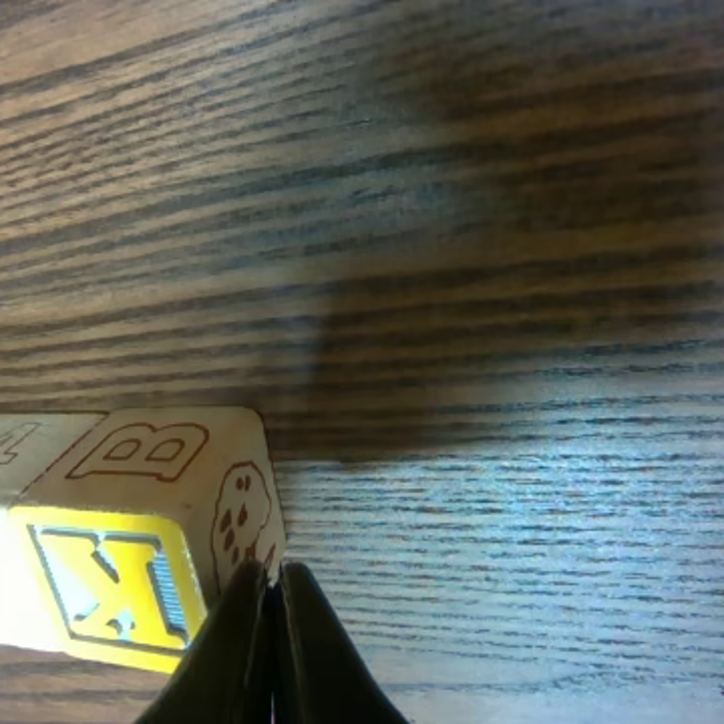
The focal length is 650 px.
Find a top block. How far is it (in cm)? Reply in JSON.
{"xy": [147, 511], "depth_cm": 8.5}
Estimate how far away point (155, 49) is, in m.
0.09
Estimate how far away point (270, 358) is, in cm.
10.4
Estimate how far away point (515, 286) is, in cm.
8.7
